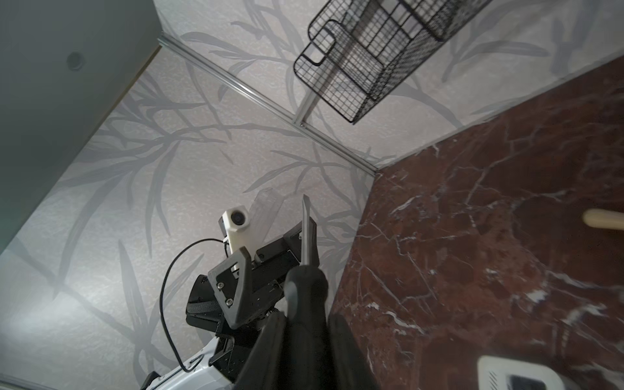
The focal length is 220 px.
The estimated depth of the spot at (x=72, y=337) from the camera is 0.603 metres.
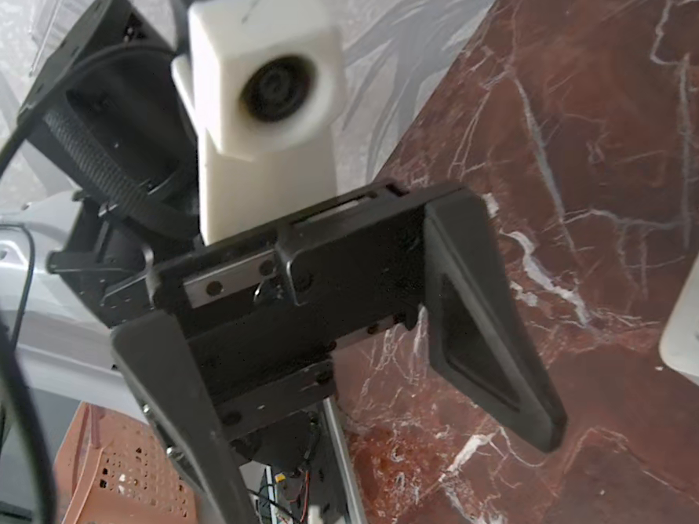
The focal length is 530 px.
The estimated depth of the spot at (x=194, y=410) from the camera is 0.141 metres.
